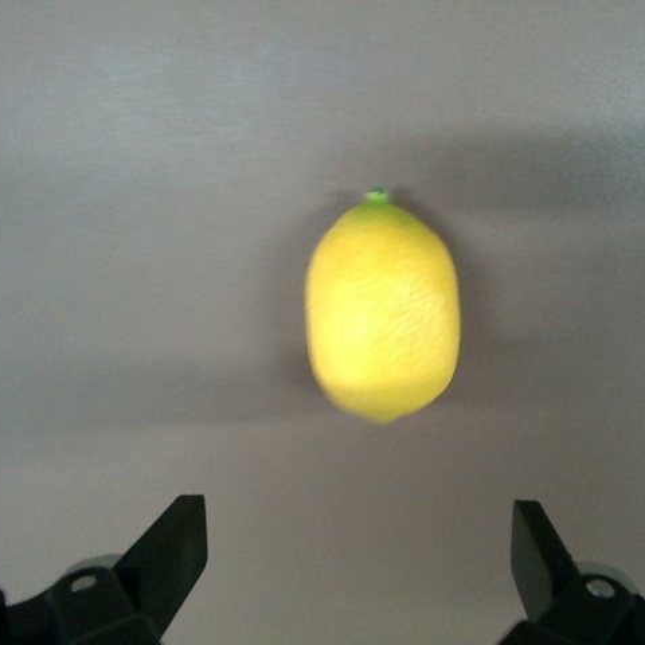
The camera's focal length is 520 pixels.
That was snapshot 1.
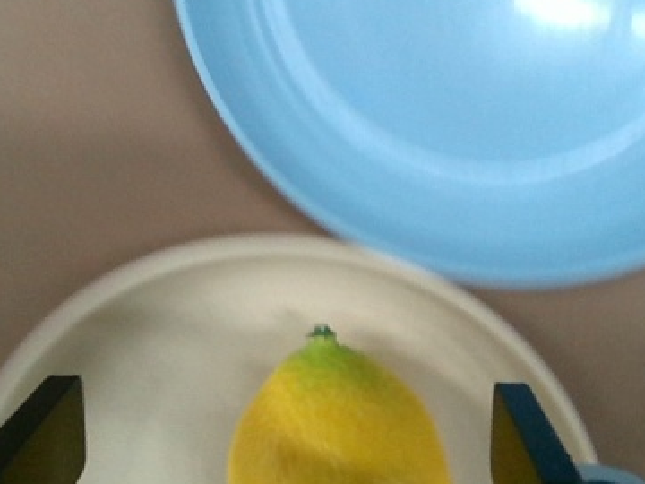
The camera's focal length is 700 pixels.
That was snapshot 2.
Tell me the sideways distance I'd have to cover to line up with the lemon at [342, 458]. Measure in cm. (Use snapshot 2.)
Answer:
1.3 centimetres right
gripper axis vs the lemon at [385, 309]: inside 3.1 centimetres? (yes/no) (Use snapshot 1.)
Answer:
no
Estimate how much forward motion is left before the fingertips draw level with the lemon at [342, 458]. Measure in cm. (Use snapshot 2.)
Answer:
about 1.1 centimetres
